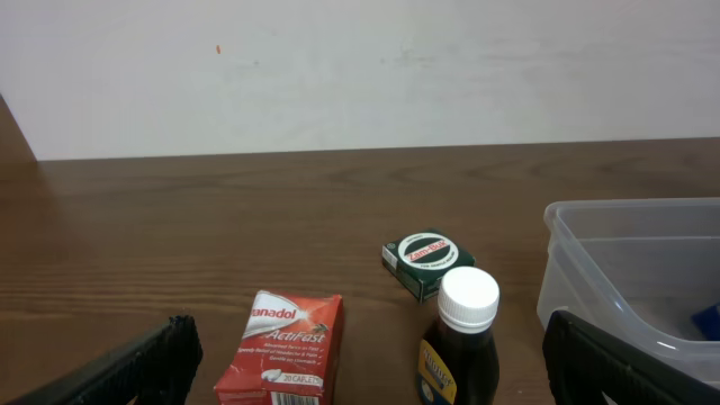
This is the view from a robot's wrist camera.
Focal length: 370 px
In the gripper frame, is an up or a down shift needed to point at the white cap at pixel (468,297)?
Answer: down
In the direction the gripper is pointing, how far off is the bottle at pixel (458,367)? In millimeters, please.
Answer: roughly 68 millimeters
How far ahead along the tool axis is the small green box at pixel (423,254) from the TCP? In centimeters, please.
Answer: roughly 21.6 centimeters
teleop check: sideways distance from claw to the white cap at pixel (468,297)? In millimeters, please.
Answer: 53 millimeters right
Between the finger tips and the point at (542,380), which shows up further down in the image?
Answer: the point at (542,380)
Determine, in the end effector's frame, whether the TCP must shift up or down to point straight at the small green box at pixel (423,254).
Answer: down
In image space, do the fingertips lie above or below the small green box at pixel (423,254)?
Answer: below
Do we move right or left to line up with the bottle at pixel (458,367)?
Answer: right
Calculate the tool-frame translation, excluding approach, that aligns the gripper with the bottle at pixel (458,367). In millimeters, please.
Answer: 53 millimeters right, 95 millimeters down
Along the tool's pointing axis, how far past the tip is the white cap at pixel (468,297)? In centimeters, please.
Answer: roughly 7.2 centimeters
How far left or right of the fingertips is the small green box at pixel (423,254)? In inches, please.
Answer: 2.2 inches right
